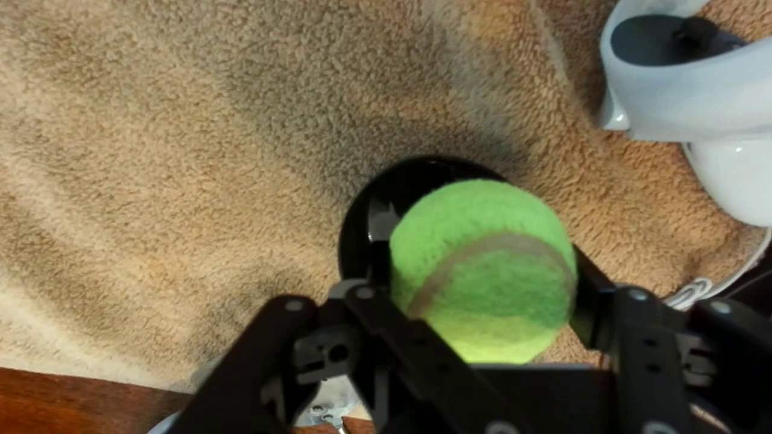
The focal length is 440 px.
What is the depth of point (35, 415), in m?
0.241
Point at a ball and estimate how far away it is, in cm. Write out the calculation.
Pixel: (482, 272)
Edge pixels: (410, 208), (562, 327)
Apparent span = sqrt((562 - 410)^2 + (327 - 208)^2) = 193 px
Physical span ≈ 6.1 cm
Distance = focal length * physical span / apparent span = 440 * 6.1 / 193 = 13.9 cm
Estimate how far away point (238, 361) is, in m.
0.094
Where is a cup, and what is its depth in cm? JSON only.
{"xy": [416, 177], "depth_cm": 17.5}
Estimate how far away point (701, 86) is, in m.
0.130
